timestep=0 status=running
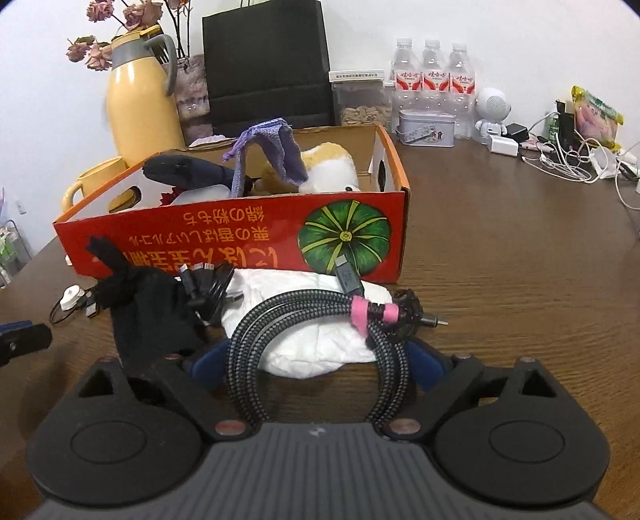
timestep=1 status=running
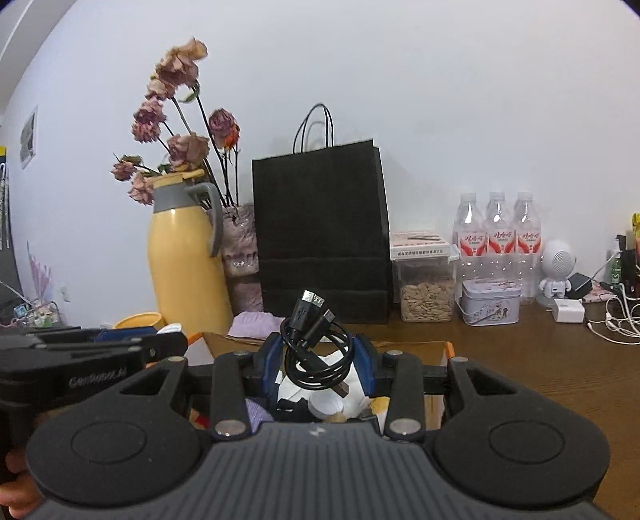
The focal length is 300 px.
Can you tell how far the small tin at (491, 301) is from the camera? 447 millimetres.
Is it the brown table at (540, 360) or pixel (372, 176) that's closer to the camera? The brown table at (540, 360).
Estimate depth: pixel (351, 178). 498 millimetres.
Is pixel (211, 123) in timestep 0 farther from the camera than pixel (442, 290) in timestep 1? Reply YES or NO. YES.
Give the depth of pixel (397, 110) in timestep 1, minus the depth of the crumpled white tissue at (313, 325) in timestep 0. 391 millimetres.
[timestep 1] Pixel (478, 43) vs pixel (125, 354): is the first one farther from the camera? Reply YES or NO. YES.
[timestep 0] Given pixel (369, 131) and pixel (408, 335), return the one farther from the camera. Pixel (369, 131).
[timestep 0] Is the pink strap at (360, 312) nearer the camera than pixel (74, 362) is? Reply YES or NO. YES.
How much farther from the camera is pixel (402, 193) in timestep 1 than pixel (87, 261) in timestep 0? 353 millimetres.
